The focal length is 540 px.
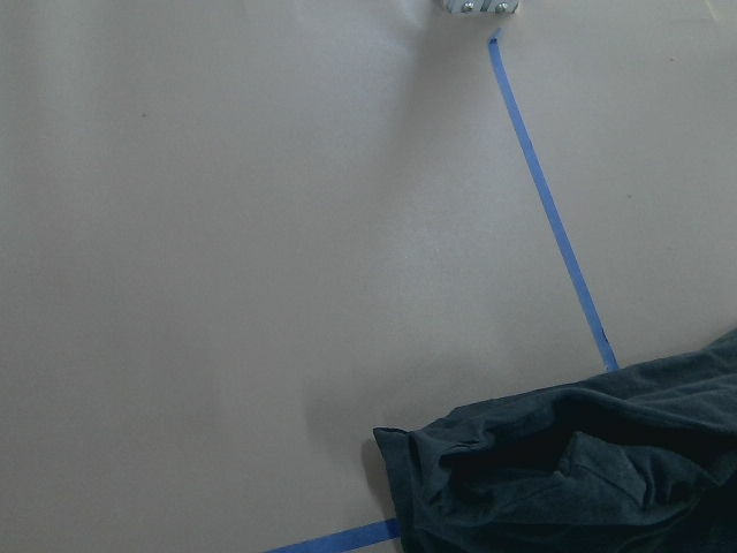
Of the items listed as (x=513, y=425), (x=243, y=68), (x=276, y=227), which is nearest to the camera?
(x=513, y=425)

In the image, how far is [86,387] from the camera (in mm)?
292

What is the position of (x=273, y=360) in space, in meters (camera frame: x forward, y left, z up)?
(0.318, 0.057, -0.048)

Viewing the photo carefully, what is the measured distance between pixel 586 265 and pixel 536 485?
17.0 cm

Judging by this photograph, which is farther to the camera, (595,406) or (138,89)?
(138,89)

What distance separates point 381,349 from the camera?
0.334m

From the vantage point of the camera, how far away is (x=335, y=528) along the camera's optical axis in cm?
29.1

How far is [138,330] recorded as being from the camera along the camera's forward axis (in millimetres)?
309

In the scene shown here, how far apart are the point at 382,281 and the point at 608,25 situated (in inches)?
13.69

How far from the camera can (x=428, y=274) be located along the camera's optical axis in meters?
0.360

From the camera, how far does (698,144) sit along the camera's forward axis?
460mm

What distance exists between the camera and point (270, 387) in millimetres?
312

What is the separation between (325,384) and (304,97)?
0.212 metres

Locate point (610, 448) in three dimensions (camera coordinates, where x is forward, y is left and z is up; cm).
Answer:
(30.5, -13.8, -9.6)

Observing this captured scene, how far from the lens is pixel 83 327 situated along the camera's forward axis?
304mm

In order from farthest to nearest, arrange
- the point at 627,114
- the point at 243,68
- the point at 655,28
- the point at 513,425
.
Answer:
the point at 655,28, the point at 627,114, the point at 243,68, the point at 513,425

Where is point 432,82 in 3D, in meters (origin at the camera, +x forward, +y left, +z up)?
(0.424, -0.050, 0.156)

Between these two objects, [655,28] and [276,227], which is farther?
[655,28]

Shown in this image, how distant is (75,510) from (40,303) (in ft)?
0.378

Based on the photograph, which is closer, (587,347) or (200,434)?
(200,434)

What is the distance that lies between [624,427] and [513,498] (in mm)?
79

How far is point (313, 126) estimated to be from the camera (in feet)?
1.270

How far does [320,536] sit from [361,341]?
11.1 cm
